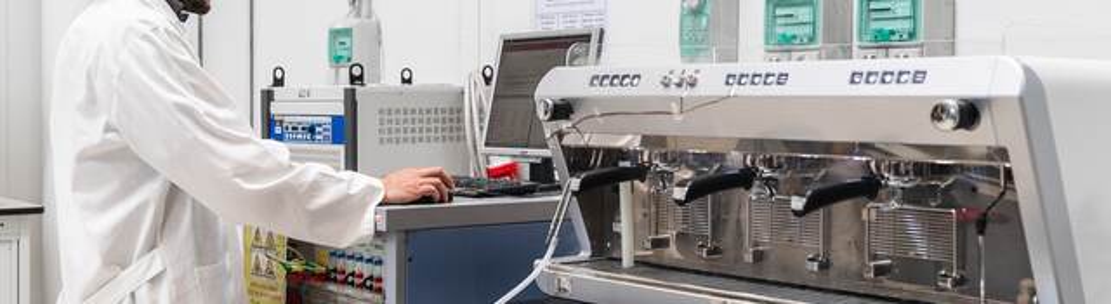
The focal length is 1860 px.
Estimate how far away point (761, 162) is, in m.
3.888
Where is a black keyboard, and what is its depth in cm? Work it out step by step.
Position in the image: (492, 188)
Opposite edges: (455, 186), (547, 188)
Size in the image = sqrt((547 - 455)^2 + (188 - 186)^2) = 92 px
Real size ≈ 23.8 cm
Depth = focal length * real size / size in the image = 1860 * 23.8 / 92 = 481.2 cm
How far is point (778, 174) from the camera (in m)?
3.893
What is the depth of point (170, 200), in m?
4.445
